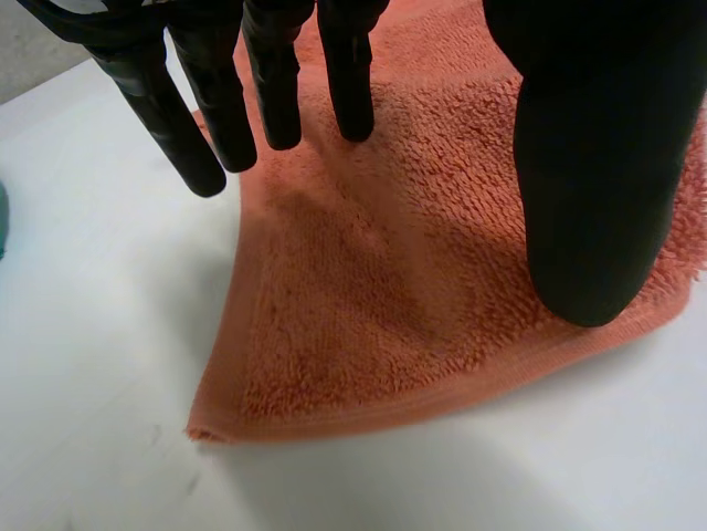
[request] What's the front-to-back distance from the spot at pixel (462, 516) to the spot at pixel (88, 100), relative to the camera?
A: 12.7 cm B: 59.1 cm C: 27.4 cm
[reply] C
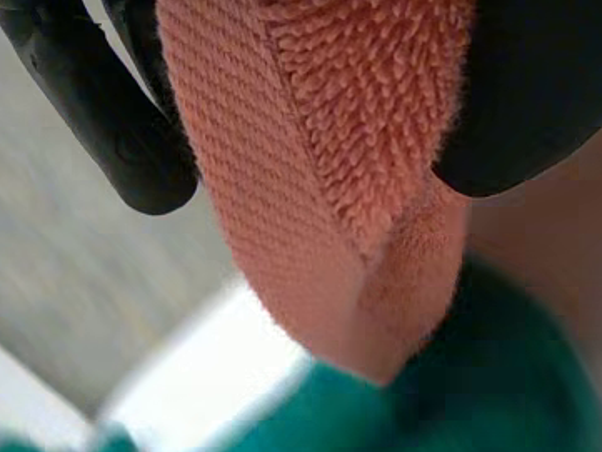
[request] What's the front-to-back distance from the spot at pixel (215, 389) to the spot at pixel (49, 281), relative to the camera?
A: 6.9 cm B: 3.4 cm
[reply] A
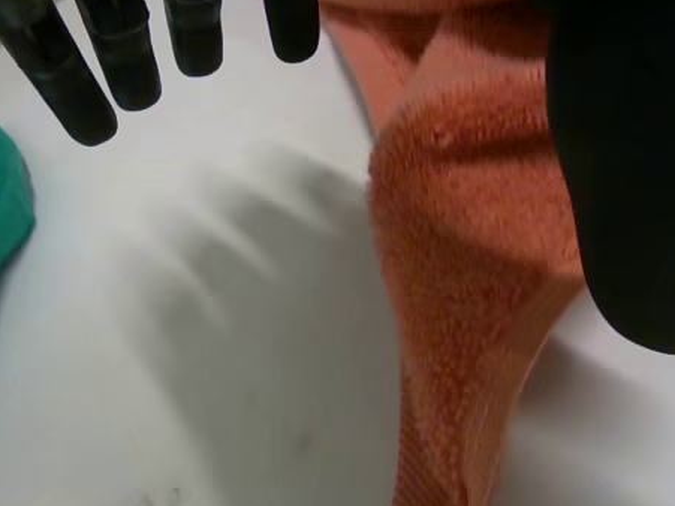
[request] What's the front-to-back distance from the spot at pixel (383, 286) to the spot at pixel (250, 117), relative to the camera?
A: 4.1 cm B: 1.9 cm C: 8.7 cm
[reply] C
